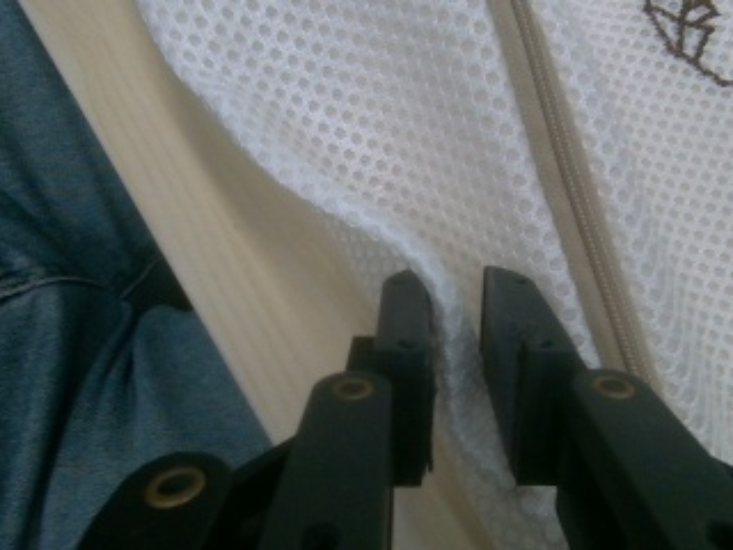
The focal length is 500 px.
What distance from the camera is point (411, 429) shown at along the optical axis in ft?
0.244

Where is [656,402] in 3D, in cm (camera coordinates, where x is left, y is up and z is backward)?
(-3.8, -1.7, -6.2)

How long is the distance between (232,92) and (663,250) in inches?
3.88

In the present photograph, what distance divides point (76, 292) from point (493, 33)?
7.39 inches

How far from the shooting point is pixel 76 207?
0.722ft

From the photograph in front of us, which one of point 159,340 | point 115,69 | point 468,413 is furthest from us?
point 159,340

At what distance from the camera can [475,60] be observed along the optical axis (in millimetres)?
96

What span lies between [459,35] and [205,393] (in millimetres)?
153

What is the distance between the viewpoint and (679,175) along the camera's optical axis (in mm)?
106

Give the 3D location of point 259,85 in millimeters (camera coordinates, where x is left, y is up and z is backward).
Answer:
(23, 42, -112)

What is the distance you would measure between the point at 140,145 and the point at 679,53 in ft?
0.482

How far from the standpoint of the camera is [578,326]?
9.2 cm

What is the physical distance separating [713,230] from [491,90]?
58 mm

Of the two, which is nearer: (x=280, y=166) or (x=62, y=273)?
(x=280, y=166)

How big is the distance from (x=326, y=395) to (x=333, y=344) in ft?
0.205

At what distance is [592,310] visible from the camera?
94 mm

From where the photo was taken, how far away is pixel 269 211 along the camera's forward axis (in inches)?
5.40

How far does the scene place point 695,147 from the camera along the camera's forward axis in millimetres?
106

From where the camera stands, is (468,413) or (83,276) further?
(83,276)

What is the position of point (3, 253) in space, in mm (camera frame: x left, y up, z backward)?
(139, 8, -203)

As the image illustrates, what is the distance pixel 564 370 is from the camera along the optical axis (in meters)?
0.069

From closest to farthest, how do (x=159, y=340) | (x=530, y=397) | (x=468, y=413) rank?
(x=530, y=397)
(x=468, y=413)
(x=159, y=340)

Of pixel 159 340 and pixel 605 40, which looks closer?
pixel 605 40
